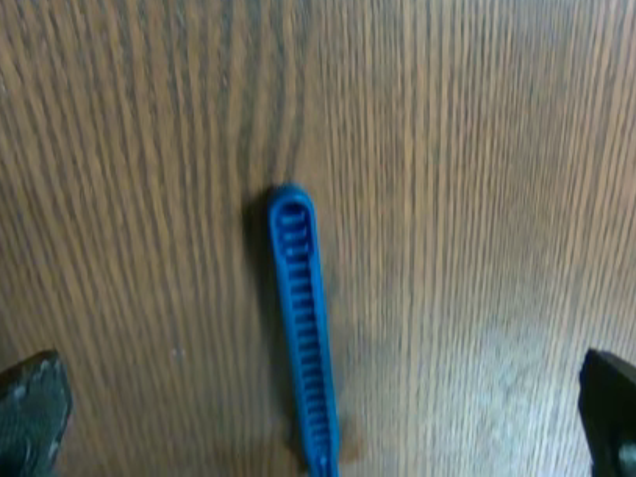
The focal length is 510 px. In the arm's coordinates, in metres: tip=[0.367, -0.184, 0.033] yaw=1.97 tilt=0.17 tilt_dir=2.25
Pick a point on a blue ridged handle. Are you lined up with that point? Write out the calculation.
Blue ridged handle: at (291, 205)
Going straight down, the gripper lands at: (290, 285)
Gap right in the image ≈ 0.001 m
Gap up in the image ≈ 0.020 m
Image right, in the arm's axes = (cos(yaw), sin(yaw)) = (cos(1.97), sin(1.97)) = (-0.389, 0.921)
Image up, in the arm's axes = (-sin(yaw), cos(yaw)) = (-0.921, -0.389)
Move = gap right * image right + gap up * image up = 0.001 * (-0.389, 0.921) + 0.020 * (-0.921, -0.389) = (-0.019, -0.007) m
New position = tip + move = (0.367, -0.184) + (-0.019, -0.007) = (0.348, -0.191) m
Length of the move = sqrt((-0.019)^2 + (-0.007)^2) = 0.02025 m
Lined up (within 0.02 m)? 0.02025 >= 0.02, so no
